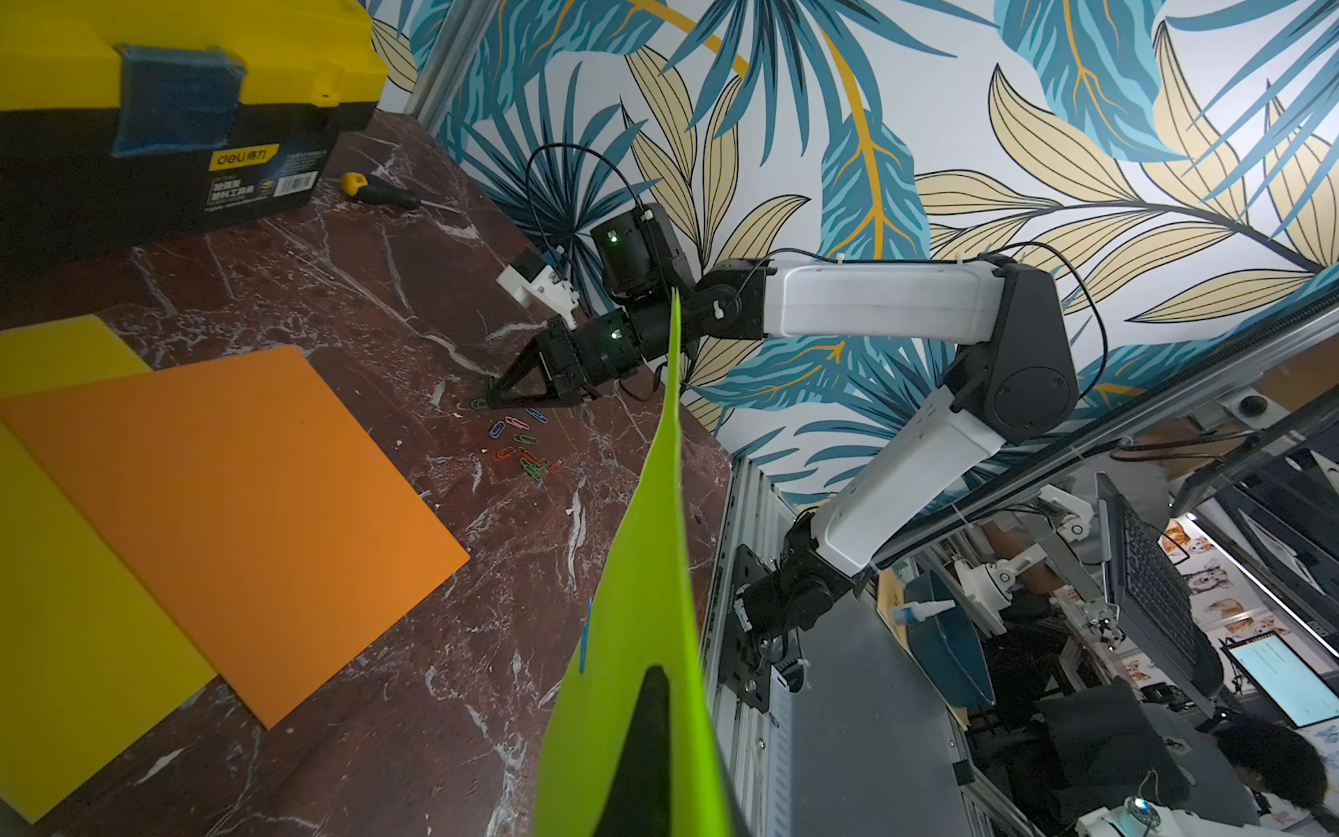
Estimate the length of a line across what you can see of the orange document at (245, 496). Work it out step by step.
Actual size: about 21.1 cm
Edges: (140, 375), (370, 642)
Size in the image = sqrt((370 - 140)^2 + (642 - 375)^2) = 352 px
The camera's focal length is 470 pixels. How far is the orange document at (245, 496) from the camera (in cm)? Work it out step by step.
Distance from the camera = focal length * actual size / size in the image = 470 * 21.1 / 352 = 28.2 cm
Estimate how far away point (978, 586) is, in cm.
126.3
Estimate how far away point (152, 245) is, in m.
0.337
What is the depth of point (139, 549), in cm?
24.9
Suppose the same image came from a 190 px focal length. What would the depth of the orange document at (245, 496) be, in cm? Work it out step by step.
Distance from the camera = focal length * actual size / size in the image = 190 * 21.1 / 352 = 11.4 cm
